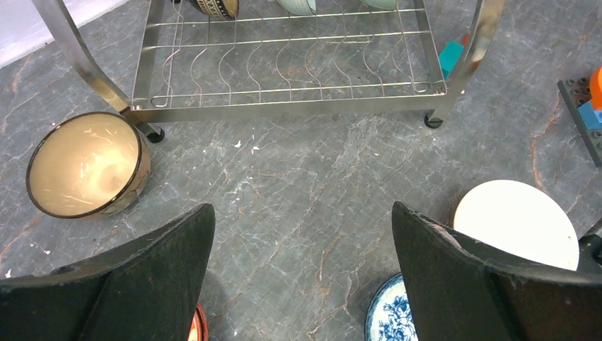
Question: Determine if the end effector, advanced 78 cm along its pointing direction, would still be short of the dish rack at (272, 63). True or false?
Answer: False.

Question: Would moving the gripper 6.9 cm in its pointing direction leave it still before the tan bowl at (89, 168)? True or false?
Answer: True.

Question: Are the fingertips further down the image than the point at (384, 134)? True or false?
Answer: True.

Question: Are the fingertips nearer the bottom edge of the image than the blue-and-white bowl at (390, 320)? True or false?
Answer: False.

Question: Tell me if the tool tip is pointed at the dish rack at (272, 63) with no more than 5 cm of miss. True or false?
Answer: False.

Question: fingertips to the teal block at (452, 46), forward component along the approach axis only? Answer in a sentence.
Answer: The fingertips would come level with the teal block at (452, 46) after a forward move of 32.2 cm.

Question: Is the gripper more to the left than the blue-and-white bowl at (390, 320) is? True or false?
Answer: True.

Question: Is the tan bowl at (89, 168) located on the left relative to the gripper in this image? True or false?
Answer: True.

